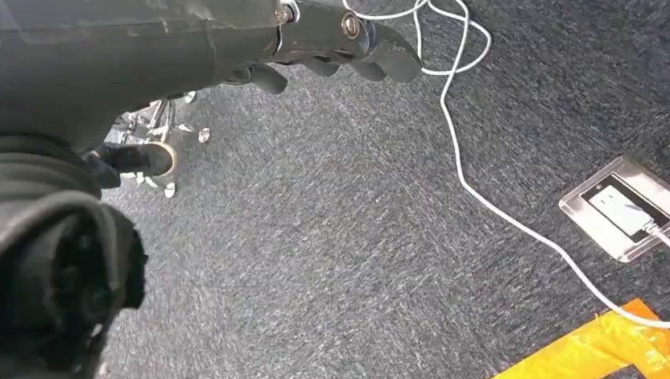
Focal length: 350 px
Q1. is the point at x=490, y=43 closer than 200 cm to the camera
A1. yes

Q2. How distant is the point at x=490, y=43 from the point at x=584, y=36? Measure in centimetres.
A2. around 14.6 cm

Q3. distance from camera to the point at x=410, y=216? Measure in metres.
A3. around 0.634 m

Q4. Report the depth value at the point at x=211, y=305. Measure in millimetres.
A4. around 863 mm

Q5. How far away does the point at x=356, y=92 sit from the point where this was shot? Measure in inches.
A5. around 30.9 in

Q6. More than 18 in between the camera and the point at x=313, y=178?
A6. yes

